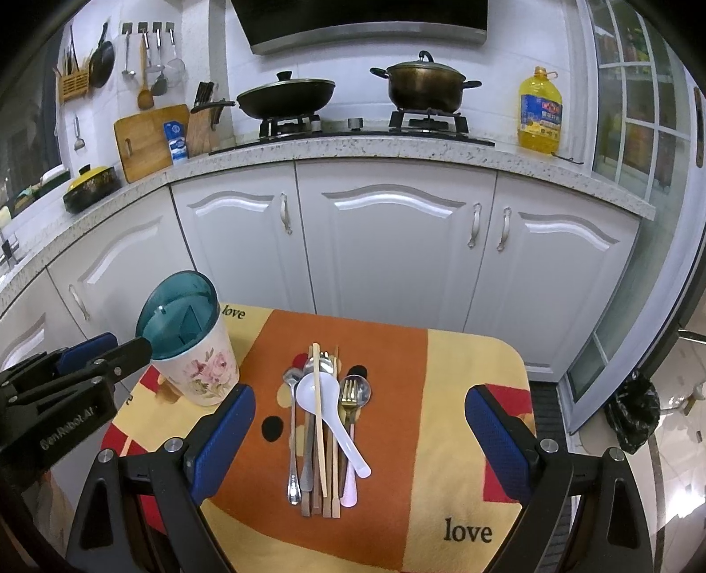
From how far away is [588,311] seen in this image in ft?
1.90

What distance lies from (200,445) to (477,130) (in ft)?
3.84

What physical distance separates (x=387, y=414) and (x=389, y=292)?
1.486 ft

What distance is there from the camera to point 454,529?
0.566 ft

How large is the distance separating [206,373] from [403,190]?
0.51 metres

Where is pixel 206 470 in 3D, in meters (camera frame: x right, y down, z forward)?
(-0.045, 0.054, 0.060)

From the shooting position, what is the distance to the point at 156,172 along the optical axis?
799 millimetres

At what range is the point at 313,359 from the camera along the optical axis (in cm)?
34.3

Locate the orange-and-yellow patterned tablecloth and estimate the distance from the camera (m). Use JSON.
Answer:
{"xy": [397, 507], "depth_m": 0.202}

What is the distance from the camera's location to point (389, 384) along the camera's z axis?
1.092 feet

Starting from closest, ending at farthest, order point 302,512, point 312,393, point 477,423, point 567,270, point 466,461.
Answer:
point 477,423 → point 302,512 → point 466,461 → point 312,393 → point 567,270

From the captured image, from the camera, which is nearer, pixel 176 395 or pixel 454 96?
pixel 176 395

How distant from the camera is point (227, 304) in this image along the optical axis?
19.27 inches

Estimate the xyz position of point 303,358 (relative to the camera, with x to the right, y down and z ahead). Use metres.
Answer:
(-0.072, 0.102, 0.377)

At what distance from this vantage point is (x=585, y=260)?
508 mm

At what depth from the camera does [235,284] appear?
85.7cm

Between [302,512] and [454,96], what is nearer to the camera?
[302,512]

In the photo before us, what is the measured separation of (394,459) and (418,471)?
0.097 feet

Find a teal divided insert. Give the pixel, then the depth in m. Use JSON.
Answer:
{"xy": [192, 344], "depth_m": 0.246}
